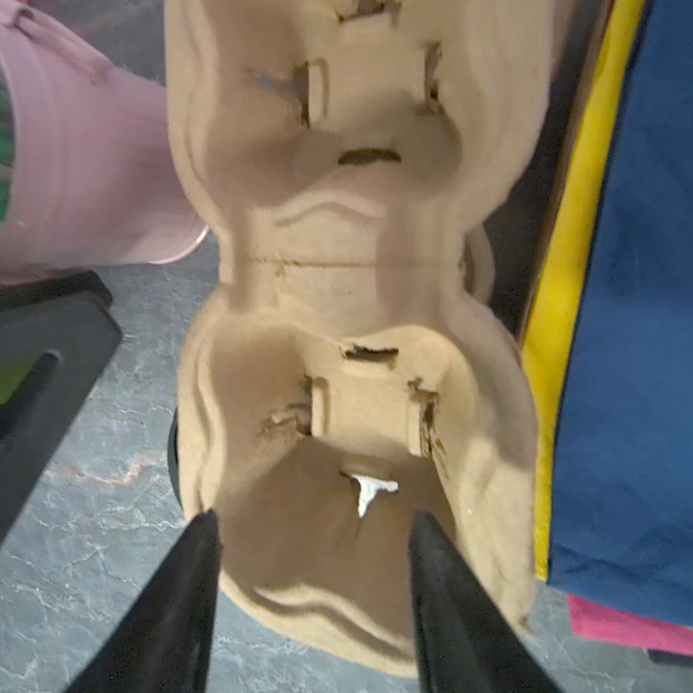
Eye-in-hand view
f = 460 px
[request] To tow the tan pulp cup carrier @ <365, 12> over to the pink cup @ <98, 199>, which way should the robot drag it, left or right?
[reply] left
[request] Asked to hand over the right-hand one of the two as seen in the picture, which would you give, the tan pulp cup carrier @ <365, 12> or the pink cup @ <98, 199>?
[reply] the tan pulp cup carrier
